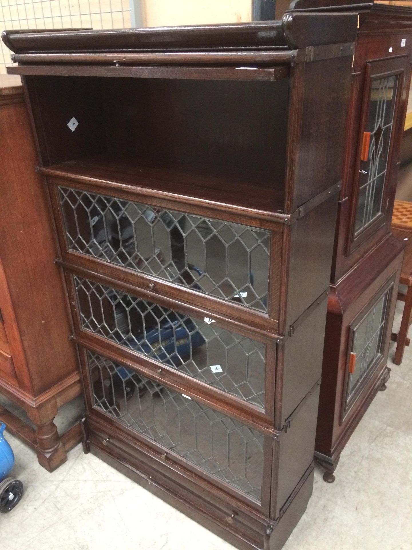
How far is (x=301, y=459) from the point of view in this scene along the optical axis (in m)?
1.45

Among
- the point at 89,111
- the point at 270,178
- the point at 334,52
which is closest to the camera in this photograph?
the point at 334,52

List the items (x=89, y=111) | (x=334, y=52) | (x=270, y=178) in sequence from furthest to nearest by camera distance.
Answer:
(x=89, y=111) > (x=270, y=178) > (x=334, y=52)

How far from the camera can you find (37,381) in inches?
62.9

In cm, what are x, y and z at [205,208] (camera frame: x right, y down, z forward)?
(0, -15, 108)

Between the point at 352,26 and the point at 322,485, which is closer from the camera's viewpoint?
the point at 352,26

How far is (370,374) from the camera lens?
6.25 ft

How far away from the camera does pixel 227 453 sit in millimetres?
1423

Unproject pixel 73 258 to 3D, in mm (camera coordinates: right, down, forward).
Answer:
(-414, -51, 1476)

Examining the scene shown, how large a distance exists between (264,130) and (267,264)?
0.42 m

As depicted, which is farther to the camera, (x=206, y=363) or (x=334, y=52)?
(x=206, y=363)

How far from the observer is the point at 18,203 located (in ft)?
4.54

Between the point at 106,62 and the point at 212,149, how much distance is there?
412mm

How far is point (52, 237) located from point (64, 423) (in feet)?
2.92

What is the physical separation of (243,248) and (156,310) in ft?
1.30

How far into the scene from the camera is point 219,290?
46.1 inches

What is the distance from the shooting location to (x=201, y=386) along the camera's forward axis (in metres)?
1.34

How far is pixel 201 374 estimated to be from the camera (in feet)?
4.40

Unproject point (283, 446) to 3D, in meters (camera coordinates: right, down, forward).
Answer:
(0.21, 0.46, 1.28)

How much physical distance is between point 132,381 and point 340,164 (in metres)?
0.99

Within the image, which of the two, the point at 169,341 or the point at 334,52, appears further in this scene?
the point at 169,341

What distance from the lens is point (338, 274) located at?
4.71 feet

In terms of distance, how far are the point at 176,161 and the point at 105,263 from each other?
38 centimetres
